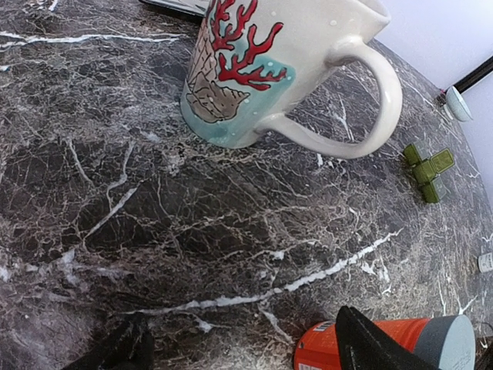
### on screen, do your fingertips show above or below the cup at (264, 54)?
below

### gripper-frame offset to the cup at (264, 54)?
0.9 cm right; 9.7 cm up; 6.5 cm forward

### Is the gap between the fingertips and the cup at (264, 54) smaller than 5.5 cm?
no

